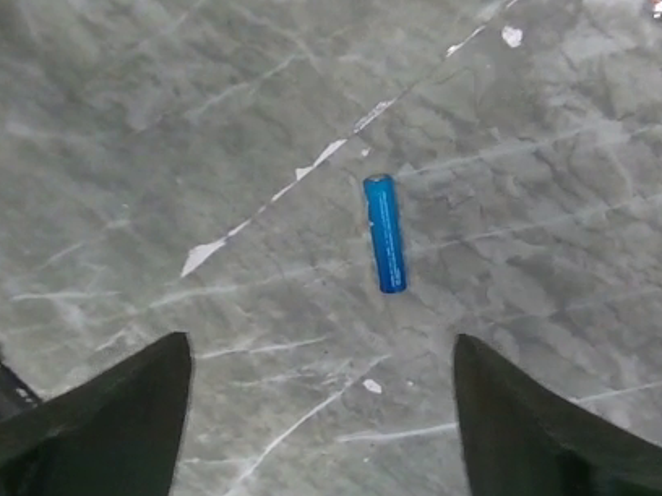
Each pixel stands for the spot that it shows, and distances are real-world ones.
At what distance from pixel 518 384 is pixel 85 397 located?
0.071m

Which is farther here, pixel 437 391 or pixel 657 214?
pixel 437 391

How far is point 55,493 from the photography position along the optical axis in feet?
0.264

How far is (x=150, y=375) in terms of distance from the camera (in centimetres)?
11.8

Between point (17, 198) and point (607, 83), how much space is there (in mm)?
226

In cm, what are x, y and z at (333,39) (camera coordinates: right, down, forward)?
(0.1, -7.0, 21.6)

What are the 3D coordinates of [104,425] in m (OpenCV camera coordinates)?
(-0.034, 0.027, 0.096)

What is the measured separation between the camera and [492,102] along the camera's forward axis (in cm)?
21.4

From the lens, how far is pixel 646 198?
216 millimetres

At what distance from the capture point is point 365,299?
0.248 metres

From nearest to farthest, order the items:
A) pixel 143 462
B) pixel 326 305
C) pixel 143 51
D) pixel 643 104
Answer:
pixel 143 462, pixel 643 104, pixel 143 51, pixel 326 305

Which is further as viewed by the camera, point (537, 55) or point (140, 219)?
point (140, 219)

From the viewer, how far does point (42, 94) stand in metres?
0.242

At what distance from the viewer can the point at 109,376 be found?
11.3 centimetres

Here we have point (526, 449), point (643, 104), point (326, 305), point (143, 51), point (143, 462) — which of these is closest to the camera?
point (526, 449)

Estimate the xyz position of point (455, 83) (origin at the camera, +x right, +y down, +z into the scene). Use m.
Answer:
(0.041, -0.055, 0.214)

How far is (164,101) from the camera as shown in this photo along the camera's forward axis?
9.24 inches

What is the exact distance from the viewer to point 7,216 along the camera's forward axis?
26.5 cm

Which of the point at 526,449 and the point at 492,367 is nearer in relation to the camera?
the point at 526,449

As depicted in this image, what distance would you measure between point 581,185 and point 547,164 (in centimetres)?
1.4

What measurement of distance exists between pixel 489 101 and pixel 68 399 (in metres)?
0.164

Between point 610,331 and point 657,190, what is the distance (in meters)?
0.055

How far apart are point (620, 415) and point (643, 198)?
88 millimetres
